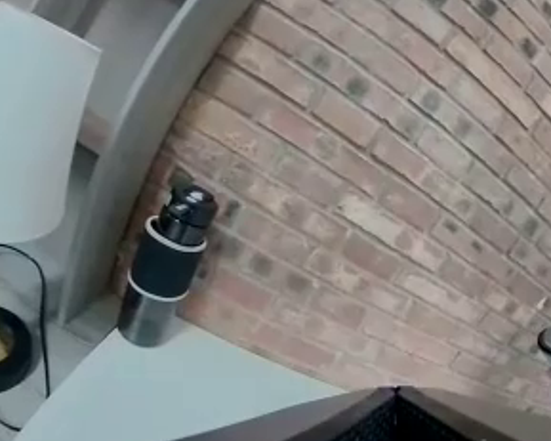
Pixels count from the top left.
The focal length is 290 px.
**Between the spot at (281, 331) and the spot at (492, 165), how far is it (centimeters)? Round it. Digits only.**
52

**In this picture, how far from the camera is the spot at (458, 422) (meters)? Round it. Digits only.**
0.06

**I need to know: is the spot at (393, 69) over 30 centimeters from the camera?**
yes

